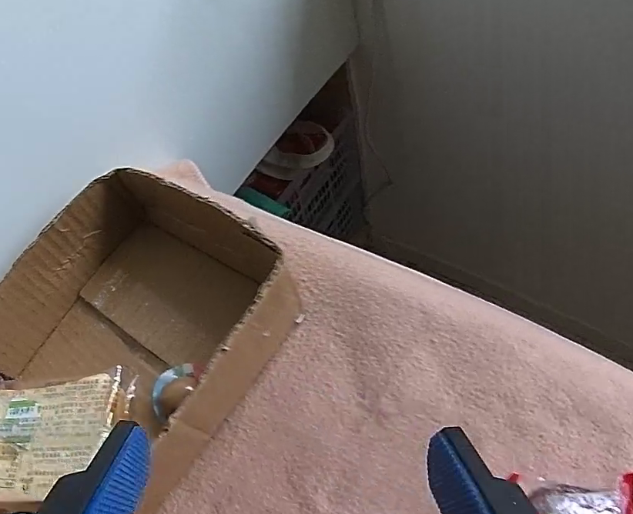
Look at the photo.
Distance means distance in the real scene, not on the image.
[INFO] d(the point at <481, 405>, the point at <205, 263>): 20.1 centimetres
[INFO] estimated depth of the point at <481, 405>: 24.4 centimetres
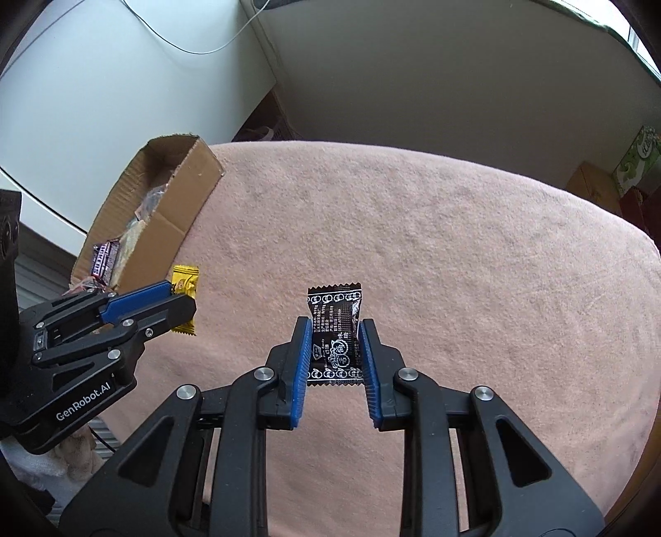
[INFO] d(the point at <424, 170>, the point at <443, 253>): 10.6 centimetres
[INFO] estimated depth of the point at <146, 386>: 23.3 centimetres
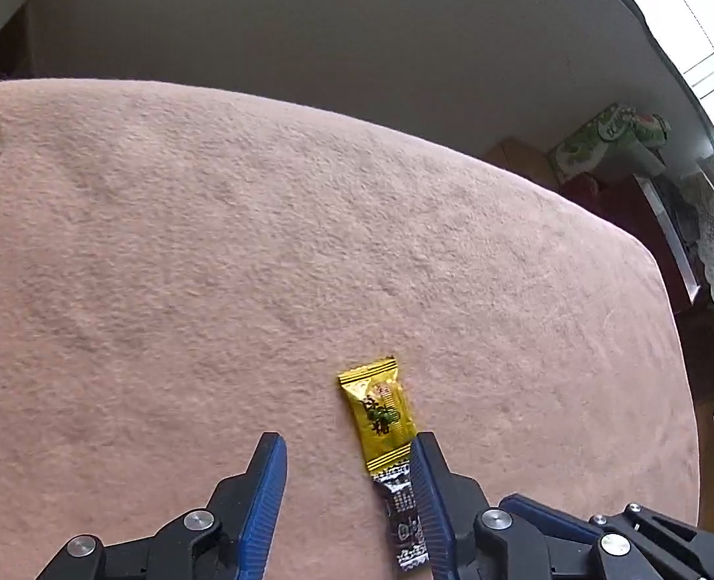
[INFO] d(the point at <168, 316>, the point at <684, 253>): 106.5 centimetres
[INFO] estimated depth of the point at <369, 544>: 14.9 centimetres
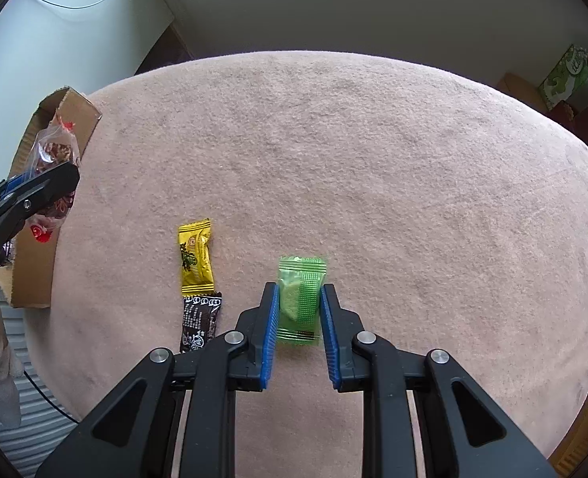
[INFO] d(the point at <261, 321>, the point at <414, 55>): 72.9 centimetres
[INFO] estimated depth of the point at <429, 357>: 6.3 centimetres
